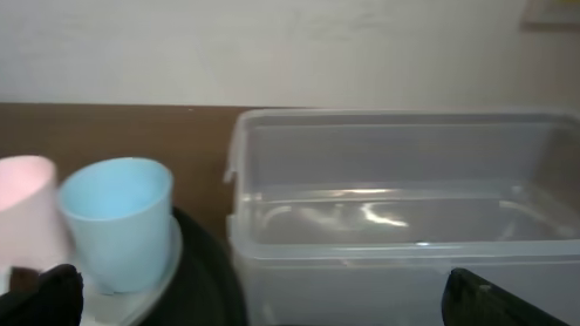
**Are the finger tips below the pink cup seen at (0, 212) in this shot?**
Yes.

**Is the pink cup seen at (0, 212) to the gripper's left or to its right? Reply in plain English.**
The pink cup seen at (0, 212)? left.

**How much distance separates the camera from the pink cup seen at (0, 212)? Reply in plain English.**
Estimated at 9.9 inches.

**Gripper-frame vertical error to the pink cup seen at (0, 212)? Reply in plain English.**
Move 2.9 inches down.

